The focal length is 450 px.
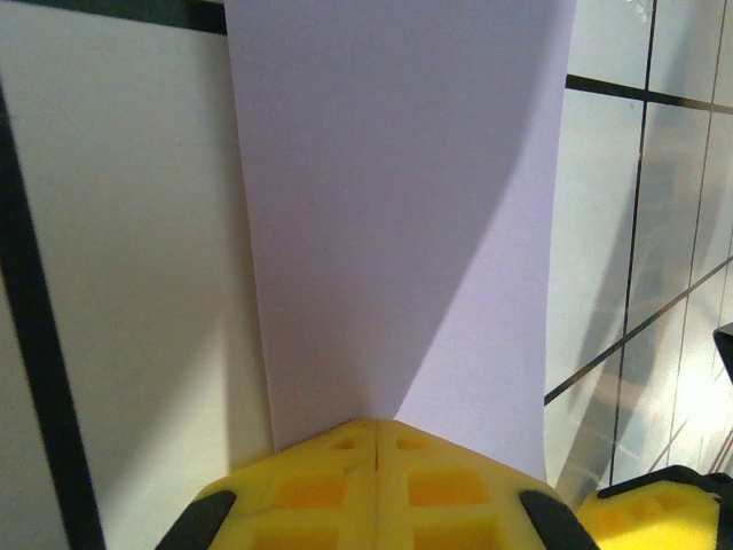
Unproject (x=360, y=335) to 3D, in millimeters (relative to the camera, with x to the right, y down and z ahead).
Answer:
(-1, 11, 89)

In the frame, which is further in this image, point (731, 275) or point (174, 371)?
point (731, 275)

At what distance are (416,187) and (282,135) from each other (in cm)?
3.3

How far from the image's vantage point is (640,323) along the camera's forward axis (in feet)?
0.681

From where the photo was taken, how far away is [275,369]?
0.252ft

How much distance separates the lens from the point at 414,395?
0.339 ft

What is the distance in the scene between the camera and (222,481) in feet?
0.223

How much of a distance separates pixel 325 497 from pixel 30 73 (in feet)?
0.228

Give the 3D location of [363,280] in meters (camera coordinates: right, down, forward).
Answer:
(0.000, 0.000, 0.087)

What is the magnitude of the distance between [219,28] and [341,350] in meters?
0.056

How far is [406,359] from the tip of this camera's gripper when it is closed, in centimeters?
1.9

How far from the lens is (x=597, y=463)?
196mm

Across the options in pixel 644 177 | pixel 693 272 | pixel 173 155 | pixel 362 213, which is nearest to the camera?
pixel 173 155

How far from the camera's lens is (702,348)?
30.9cm

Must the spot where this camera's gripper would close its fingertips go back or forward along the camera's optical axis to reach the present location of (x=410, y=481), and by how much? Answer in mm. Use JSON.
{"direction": "back", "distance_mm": 24}

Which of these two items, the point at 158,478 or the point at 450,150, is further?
the point at 450,150

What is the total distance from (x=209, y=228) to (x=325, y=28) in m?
0.038

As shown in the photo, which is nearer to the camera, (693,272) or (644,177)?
(644,177)

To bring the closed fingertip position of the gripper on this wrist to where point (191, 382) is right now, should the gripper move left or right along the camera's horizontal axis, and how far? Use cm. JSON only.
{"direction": "left", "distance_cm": 2.7}

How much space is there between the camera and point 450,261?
105 mm

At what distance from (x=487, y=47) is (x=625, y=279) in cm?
12.8

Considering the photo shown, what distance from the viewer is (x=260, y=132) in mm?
69

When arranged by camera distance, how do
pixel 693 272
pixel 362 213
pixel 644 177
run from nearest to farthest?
pixel 362 213, pixel 644 177, pixel 693 272

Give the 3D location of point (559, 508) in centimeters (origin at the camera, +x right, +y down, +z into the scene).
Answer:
(2.6, 3.1, 6.0)

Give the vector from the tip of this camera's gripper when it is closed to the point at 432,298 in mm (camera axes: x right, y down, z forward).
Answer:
(14, -29, 9)

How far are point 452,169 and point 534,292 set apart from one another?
0.054 meters

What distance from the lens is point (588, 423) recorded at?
0.595ft
